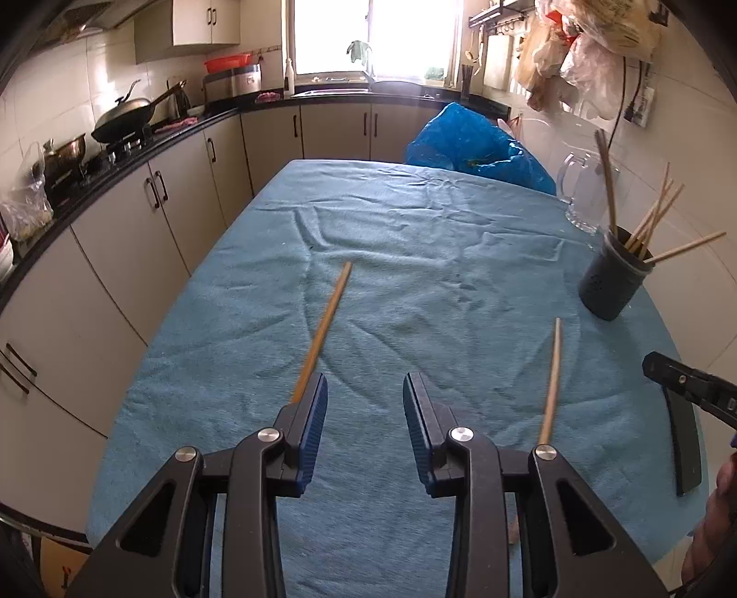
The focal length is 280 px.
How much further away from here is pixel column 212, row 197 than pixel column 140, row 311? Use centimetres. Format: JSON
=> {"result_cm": 37}
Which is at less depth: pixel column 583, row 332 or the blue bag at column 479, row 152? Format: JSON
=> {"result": "pixel column 583, row 332"}
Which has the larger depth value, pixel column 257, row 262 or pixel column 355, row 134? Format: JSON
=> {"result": "pixel column 355, row 134"}
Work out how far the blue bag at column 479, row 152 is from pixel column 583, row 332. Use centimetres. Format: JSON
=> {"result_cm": 70}
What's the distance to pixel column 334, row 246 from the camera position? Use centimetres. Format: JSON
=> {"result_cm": 33}
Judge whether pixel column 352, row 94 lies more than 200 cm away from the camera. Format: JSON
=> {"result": false}
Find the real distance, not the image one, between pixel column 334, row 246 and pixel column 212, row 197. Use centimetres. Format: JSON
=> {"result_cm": 118}
